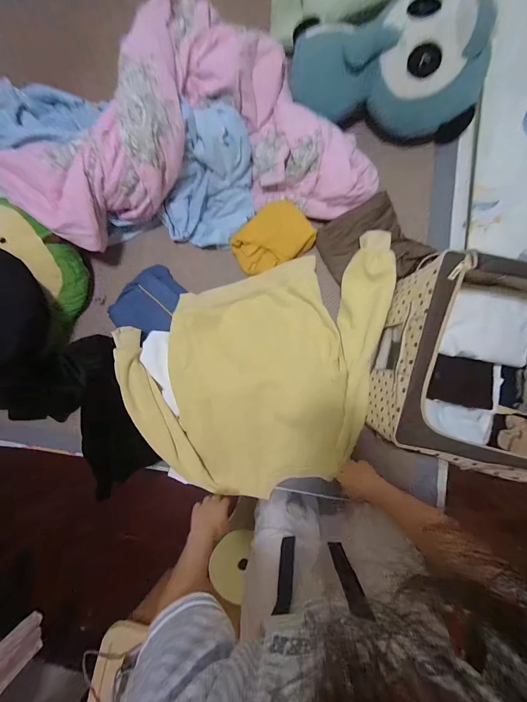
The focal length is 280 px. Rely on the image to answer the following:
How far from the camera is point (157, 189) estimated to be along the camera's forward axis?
0.741m

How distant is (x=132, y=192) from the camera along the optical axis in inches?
29.53

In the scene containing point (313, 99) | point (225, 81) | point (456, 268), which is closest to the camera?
point (456, 268)

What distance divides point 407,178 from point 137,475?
3.857 ft

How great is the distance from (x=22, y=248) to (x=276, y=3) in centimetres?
104.9

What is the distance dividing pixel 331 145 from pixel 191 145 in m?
0.365

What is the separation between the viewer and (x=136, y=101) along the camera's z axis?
0.629 meters

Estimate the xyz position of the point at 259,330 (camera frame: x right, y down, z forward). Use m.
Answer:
(-0.012, -0.060, 0.824)

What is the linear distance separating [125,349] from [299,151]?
708mm

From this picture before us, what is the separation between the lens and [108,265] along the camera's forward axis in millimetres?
895

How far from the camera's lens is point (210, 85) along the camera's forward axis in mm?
711

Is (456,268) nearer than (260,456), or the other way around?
(456,268)

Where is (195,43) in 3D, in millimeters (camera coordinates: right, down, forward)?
(-168, -753, 694)

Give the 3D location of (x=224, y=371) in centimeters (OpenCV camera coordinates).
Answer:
(-11.2, 5.9, 82.5)

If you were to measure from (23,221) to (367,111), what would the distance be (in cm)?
101.3

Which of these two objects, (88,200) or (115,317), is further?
(115,317)

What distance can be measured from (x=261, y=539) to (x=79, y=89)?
173.5cm

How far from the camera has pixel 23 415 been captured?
0.903 metres

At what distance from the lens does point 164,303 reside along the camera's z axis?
0.839 m

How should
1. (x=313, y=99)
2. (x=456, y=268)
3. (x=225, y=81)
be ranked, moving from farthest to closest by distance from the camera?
(x=313, y=99)
(x=225, y=81)
(x=456, y=268)

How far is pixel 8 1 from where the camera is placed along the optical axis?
42.78 inches

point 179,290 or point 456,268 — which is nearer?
point 456,268

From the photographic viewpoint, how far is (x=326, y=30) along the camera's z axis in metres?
0.732
